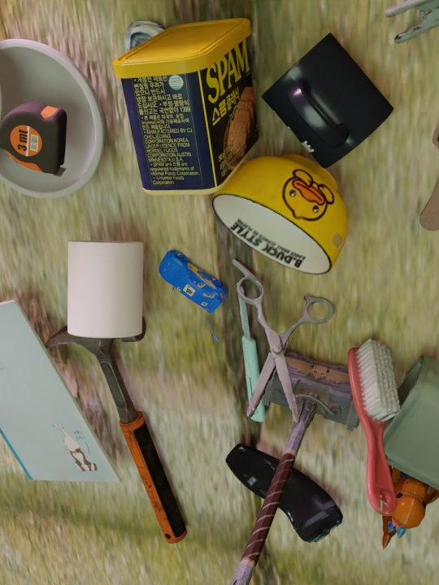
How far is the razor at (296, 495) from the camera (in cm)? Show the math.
Edge pixels: (237, 444), (331, 531)
True span across the line of sight: about 13.9 cm
Span in pixels = sqrt((331 - 237)^2 + (531 - 444)^2) = 128 px
Focal length: about 750 px
Distance from the camera = focal length * true span / span in pixels = 750 * 13.9 / 128 = 81.4 cm
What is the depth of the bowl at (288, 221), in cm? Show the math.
Edge pixels: (215, 214), (347, 214)
True span across the line of sight: about 11.3 cm
Span in pixels = 347 - 215 = 132 px
Distance from the camera = focal length * true span / span in pixels = 750 * 11.3 / 132 = 64.2 cm
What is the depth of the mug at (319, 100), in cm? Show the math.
Edge pixels: (294, 63), (362, 142)
True span across the line of sight: about 8.0 cm
Span in pixels = sqrt((362 - 294)^2 + (142 - 63)^2) = 104 px
Distance from the camera = focal length * true span / span in pixels = 750 * 8.0 / 104 = 57.7 cm
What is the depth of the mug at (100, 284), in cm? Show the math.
Edge pixels: (105, 242), (105, 338)
True span across the line of sight: about 9.8 cm
Span in pixels = 338 - 242 = 96 px
Distance from the camera = focal length * true span / span in pixels = 750 * 9.8 / 96 = 76.6 cm
